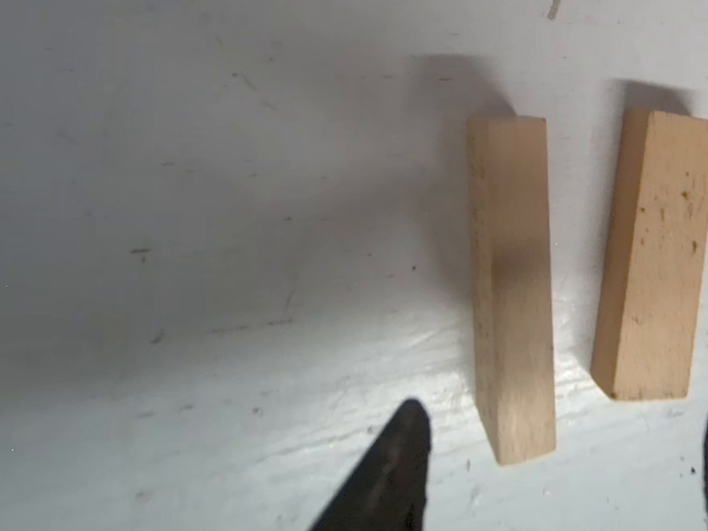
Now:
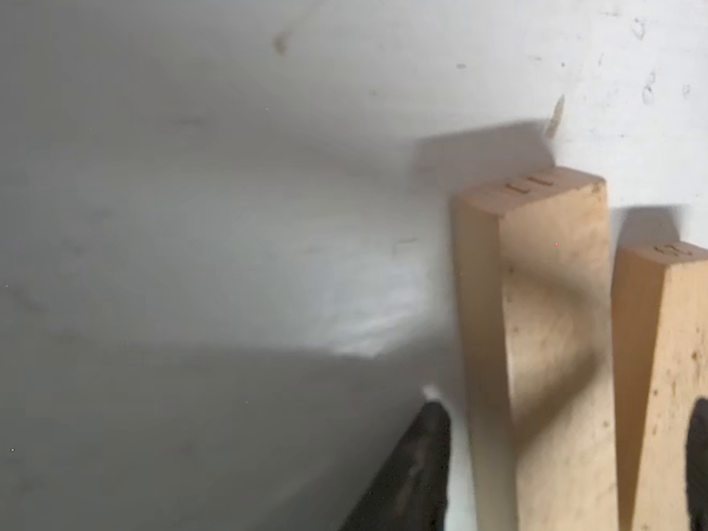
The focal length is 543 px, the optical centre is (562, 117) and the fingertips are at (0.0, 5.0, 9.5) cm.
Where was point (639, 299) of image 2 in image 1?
[632, 143]
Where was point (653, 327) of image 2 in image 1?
[640, 158]
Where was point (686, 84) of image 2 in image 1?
out of view
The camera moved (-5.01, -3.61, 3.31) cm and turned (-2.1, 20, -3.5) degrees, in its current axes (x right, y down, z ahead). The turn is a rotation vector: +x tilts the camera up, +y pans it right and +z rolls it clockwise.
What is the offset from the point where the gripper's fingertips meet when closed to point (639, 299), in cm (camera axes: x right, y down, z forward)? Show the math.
In image 1: (632, 143)
Lens distortion: small
Without the rotation = (632, 143) rotated by (2.1, -20, 3.5) degrees = (439, 122)
Disparity in x = 439 - 639 = -200 px
Pixels from centre = 439 - 562 = -123 px
Depth = (focal length × move right - pixels from centre × move ahead) / disparity = (543 × (-5.01) - (-123) × 3.31) / (-200) = (-2720.43 - (-407.13)) / (-200) = -2313.3 / (-200) = 11.6 cm
Right of the camera ≈ 1.7 cm
Down from the camera ≈ 3.7 cm
From the fingertips = (right, down, depth) - fingertips = (1.7, 3.7, 11.6) - (0.0, 5.0, 9.5) = (1.7, -1.3, 2.1) cm
Would the fingertips close on that exact spot? no
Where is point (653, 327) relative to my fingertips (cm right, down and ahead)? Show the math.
In image 1: (640, 158)
Lens distortion: small
Without the rotation = (640, 158) rotated by (2.1, -20, 3.5) degrees = (446, 137)
Disparity in x = 446 - 653 = -207 px
Pixels from centre = 446 - 562 = -116 px
Depth = (focal length × move right - pixels from centre × move ahead) / disparity = (543 × (-5.01) - (-116) × 3.31) / (-207) = (-2720.43 - (-383.96)) / (-207) = -2336.47 / (-207) = 11.3 cm
Right of the camera ≈ 1.9 cm
Down from the camera ≈ 4.1 cm
From the fingertips = (right, down, depth) - fingertips = (1.9, 4.1, 11.3) - (0.0, 5.0, 9.5) = (1.9, -0.9, 1.8) cm
Would the fingertips close on that exact spot? no
